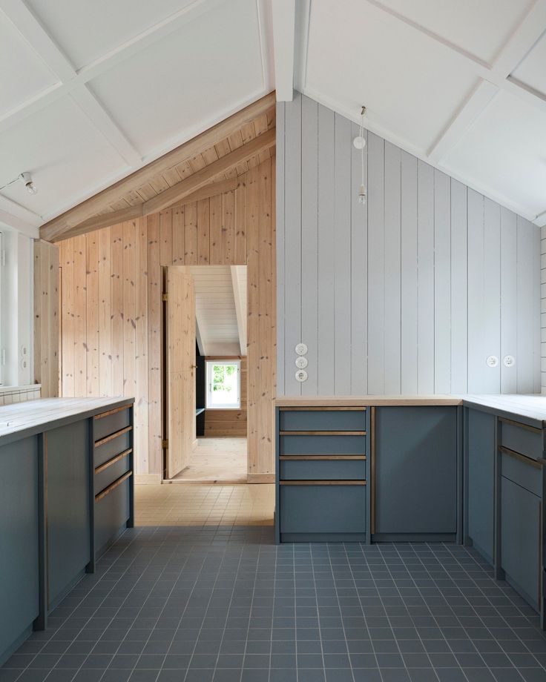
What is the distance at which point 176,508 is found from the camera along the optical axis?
4.10 m

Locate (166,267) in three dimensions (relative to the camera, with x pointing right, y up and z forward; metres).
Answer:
(-0.94, 0.65, 4.97)

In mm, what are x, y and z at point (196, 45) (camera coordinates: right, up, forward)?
(-390, 1501, 2852)

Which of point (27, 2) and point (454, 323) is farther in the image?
point (454, 323)

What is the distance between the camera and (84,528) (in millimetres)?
2768

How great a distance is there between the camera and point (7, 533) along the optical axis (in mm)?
1989

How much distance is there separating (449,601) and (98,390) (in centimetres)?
350

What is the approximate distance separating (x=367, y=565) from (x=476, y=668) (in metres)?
1.00

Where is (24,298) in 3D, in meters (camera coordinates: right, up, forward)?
(-1.58, 0.27, 3.56)

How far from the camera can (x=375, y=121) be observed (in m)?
3.53

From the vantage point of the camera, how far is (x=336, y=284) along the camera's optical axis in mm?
3627

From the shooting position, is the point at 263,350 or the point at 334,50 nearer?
the point at 334,50

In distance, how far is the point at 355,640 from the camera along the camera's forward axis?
2.19 m

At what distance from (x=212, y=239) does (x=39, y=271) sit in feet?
5.37

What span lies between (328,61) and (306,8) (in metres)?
0.37

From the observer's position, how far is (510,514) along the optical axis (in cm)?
261

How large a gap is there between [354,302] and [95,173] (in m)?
1.81

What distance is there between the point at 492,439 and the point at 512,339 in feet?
3.41

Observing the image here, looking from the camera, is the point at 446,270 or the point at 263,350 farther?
the point at 263,350

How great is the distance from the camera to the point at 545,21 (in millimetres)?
2098

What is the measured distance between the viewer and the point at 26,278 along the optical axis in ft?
11.8

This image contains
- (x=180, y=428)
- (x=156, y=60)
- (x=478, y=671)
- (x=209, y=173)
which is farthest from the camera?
(x=180, y=428)

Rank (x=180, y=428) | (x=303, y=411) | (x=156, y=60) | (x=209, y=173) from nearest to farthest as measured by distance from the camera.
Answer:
(x=156, y=60) < (x=303, y=411) < (x=209, y=173) < (x=180, y=428)
